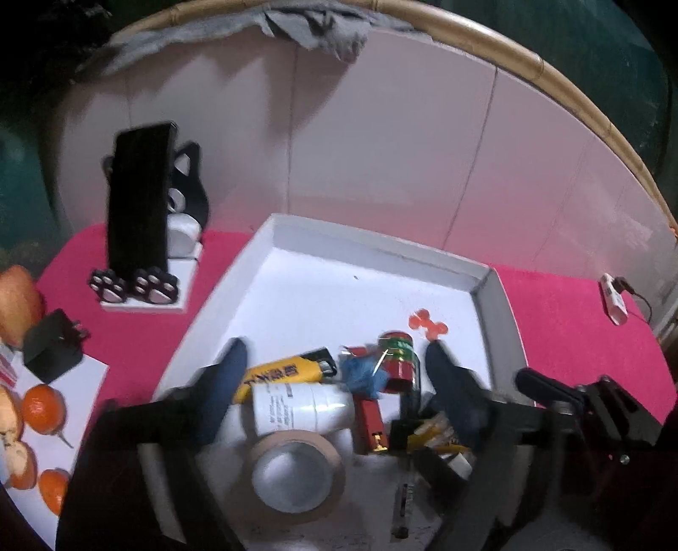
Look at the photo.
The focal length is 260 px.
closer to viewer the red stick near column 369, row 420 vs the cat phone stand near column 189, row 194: the red stick
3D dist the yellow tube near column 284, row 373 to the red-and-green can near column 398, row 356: 8.0cm
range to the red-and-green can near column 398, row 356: 17.4cm
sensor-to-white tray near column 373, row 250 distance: 26.7cm
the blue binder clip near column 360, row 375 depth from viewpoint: 15.1cm
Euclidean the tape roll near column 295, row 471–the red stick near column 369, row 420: 5.9cm
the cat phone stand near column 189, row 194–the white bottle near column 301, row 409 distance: 21.9cm
